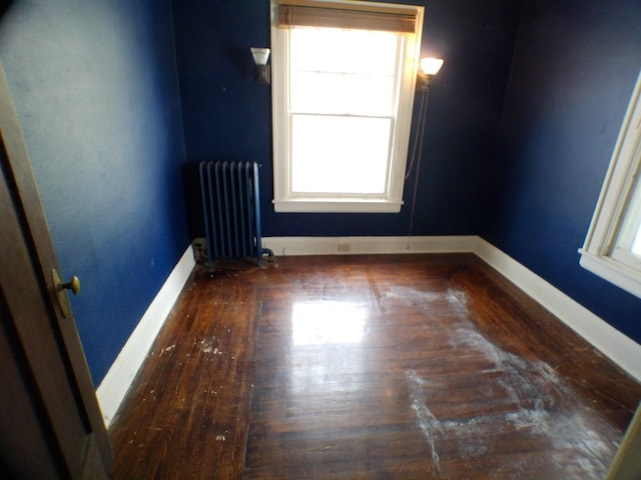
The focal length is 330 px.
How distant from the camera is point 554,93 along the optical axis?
261 cm

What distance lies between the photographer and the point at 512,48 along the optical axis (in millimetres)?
3076

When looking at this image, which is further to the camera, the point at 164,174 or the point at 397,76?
the point at 397,76

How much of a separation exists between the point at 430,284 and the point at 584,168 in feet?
4.65

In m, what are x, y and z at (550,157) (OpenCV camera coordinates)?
(1.83, -0.66, 2.65)

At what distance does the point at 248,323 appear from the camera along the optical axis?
2.38 metres

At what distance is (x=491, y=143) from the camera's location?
11.1ft

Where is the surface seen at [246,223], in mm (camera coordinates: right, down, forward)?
(-693, -156, 3125)

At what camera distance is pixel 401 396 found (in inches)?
71.0

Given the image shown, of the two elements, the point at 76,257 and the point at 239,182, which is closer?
the point at 76,257

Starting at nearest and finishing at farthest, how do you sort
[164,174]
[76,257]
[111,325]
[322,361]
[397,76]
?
1. [76,257]
2. [111,325]
3. [322,361]
4. [164,174]
5. [397,76]

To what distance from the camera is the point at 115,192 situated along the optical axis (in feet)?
5.76

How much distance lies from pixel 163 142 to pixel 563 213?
3.09 meters

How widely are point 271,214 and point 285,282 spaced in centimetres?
79

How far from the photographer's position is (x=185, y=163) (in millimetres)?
3111

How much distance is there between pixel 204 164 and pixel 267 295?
1285mm

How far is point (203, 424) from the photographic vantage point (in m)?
1.61

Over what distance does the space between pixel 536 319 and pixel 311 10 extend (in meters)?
3.03

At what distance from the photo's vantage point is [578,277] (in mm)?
2389

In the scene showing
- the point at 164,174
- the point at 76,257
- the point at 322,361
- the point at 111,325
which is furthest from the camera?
the point at 164,174

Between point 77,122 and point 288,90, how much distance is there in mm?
1928

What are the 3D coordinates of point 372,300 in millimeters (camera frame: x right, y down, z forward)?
(423, 496, 2719)

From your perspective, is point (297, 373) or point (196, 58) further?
point (196, 58)
